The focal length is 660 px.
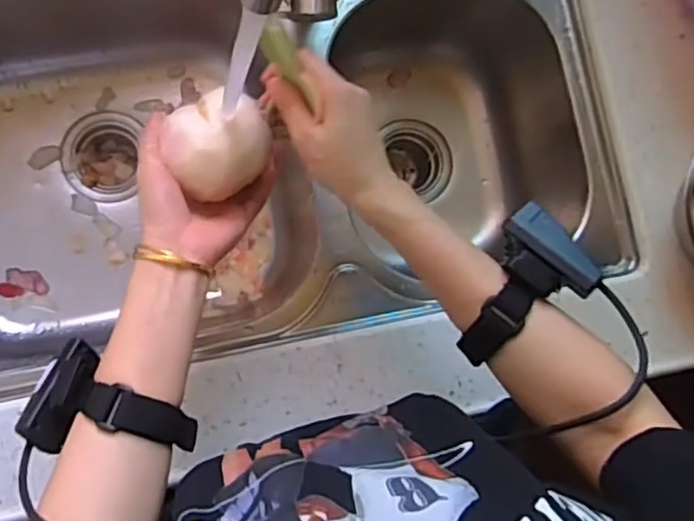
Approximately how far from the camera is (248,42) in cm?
37.0

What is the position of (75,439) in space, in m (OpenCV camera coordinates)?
(-0.163, 0.108, 0.390)

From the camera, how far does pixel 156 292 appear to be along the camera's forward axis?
16.69 inches

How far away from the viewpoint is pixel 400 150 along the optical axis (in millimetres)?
862

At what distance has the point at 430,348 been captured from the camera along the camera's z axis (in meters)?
0.626

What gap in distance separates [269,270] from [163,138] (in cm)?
32.3

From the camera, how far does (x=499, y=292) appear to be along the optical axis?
1.456ft

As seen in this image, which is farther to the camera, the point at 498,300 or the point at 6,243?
the point at 6,243

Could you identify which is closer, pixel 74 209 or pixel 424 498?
pixel 424 498

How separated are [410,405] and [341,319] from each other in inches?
7.55

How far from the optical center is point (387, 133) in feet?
2.692

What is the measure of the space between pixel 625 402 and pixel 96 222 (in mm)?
587

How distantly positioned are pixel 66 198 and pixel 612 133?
1.969 ft

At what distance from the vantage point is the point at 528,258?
1.466 feet

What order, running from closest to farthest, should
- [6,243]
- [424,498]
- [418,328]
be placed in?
[424,498] < [418,328] < [6,243]

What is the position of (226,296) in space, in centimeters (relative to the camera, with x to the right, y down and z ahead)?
(-14.1, 4.1, 76.1)

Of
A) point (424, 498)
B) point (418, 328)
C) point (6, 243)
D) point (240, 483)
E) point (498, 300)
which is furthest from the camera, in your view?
point (6, 243)

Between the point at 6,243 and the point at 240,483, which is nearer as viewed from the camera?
the point at 240,483

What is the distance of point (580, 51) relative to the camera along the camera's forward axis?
684mm

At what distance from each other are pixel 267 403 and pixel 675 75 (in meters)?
0.512

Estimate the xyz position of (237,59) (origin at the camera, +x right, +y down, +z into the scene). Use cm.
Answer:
(-6.5, -11.9, 38.1)

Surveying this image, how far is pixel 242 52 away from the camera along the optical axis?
0.377m

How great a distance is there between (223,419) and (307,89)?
29.3 cm
